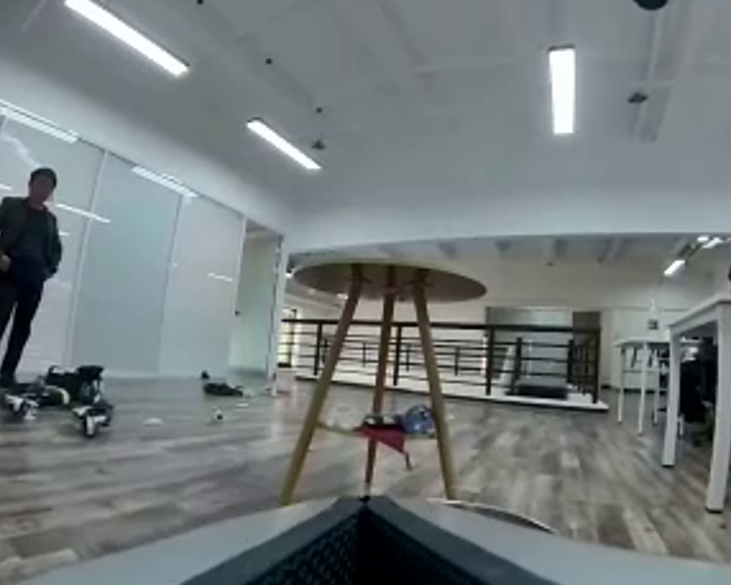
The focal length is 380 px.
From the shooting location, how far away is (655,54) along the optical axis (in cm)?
288.9

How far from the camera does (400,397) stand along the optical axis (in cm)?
465.7

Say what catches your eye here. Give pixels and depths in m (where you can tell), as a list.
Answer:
- round table (384, 287)
- person (19, 272): 2.109 m

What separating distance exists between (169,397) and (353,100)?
4180mm

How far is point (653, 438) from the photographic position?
240.3cm

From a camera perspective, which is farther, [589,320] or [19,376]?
[589,320]

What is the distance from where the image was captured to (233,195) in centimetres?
532.1

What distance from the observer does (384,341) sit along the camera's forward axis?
51.34 inches

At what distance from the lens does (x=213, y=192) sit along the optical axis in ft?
16.347

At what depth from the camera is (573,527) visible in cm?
96.5

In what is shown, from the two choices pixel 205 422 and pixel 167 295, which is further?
pixel 167 295

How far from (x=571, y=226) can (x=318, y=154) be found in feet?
12.816

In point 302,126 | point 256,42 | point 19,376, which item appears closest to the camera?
point 19,376

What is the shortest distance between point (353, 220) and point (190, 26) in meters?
3.479

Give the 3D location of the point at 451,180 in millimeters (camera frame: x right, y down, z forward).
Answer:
(1219, -1615, 5362)

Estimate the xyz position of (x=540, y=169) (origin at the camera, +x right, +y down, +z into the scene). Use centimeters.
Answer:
(232.7, -165.6, 481.6)

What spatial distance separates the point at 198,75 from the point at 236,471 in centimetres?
451.6

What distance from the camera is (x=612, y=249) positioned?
5.639 meters
